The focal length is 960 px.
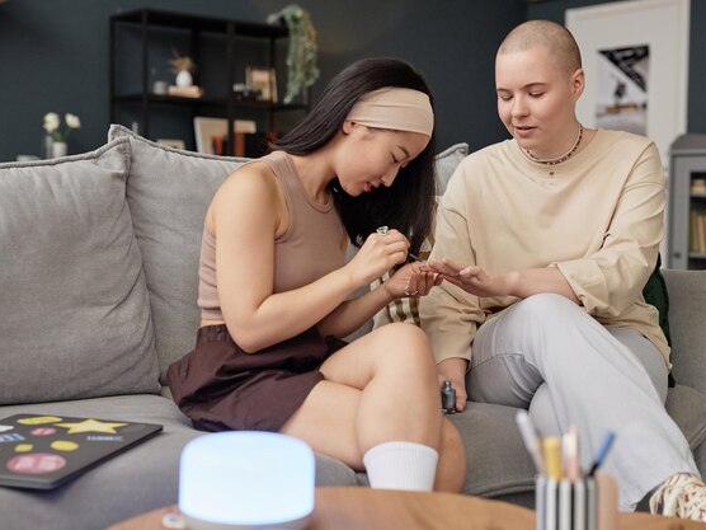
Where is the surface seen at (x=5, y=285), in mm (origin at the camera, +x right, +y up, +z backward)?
(-677, -40, -1871)

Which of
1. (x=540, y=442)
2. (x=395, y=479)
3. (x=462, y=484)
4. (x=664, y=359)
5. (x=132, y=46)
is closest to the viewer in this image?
(x=540, y=442)

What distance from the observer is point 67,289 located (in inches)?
76.9

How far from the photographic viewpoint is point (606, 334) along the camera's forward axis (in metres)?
1.72

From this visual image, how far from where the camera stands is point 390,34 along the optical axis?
644 cm

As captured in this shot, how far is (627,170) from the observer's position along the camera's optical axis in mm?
2147

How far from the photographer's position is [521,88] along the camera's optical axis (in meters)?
2.09

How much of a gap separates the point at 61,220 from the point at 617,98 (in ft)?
18.1

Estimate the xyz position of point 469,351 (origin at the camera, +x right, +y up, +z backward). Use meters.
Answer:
(0.25, -0.19, -2.07)

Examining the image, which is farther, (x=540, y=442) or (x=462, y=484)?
(x=462, y=484)

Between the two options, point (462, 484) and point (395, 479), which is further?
point (462, 484)

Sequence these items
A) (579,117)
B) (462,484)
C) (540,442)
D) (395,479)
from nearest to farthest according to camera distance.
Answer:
(540,442)
(395,479)
(462,484)
(579,117)

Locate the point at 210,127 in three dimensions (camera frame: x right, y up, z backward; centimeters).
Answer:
(-80, 77, -539)

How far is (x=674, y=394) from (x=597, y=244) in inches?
14.9

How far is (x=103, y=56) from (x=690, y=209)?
343 cm

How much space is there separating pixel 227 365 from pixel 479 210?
31.1 inches

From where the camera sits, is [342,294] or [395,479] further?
[342,294]

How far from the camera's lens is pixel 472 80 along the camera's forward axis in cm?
698

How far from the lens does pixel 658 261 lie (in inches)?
89.4

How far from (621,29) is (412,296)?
535cm

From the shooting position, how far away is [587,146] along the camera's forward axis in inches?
86.8

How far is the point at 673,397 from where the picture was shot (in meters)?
2.12

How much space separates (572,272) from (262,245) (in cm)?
68
